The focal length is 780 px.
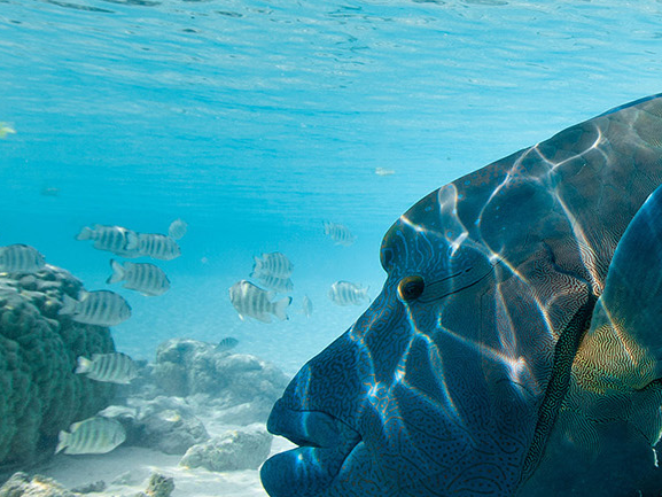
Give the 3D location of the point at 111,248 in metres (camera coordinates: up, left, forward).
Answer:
(0.01, 2.74, 12.84)

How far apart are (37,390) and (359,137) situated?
78.8ft

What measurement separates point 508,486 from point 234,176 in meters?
46.5

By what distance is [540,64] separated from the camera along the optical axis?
1854 centimetres

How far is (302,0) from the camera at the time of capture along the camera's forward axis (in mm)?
16448

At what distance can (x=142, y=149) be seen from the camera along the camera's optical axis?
41210 mm

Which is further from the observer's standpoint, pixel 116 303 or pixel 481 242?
pixel 116 303

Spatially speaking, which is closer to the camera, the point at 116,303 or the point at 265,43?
the point at 116,303

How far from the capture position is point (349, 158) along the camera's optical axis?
37.1 m

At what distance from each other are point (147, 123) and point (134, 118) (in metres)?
0.81

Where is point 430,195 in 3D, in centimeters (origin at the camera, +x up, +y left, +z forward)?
(10, -20, 154)

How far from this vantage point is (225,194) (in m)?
57.8

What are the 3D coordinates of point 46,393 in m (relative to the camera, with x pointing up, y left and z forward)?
(-1.27, 2.26, 8.32)

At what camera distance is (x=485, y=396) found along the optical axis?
4.05ft

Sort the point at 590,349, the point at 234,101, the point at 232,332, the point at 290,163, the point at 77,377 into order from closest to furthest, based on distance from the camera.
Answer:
1. the point at 590,349
2. the point at 77,377
3. the point at 234,101
4. the point at 232,332
5. the point at 290,163

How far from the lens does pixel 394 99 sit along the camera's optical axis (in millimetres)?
24167

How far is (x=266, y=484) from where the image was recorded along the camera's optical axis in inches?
56.5

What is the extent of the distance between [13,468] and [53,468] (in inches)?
16.3

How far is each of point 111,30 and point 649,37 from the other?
1217 cm

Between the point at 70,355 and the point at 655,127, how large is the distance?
26.8ft

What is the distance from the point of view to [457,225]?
139 centimetres

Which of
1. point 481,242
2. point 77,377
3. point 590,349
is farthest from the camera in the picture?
point 77,377

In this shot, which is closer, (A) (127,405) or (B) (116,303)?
(B) (116,303)
